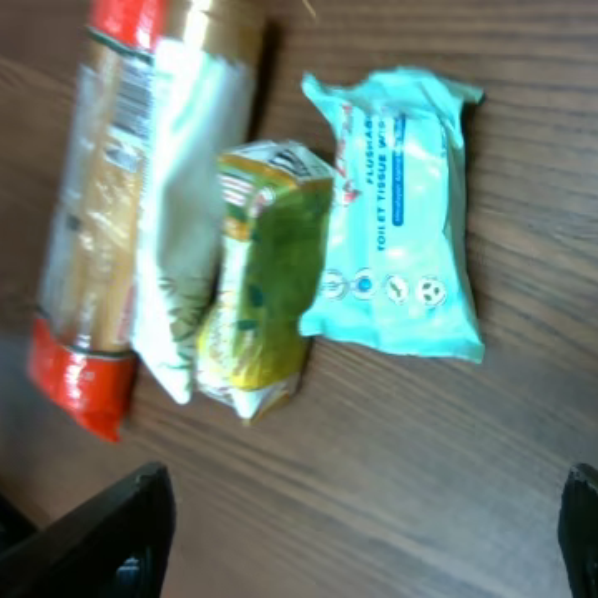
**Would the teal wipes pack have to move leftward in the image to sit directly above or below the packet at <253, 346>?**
yes

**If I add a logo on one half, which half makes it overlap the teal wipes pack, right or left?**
right

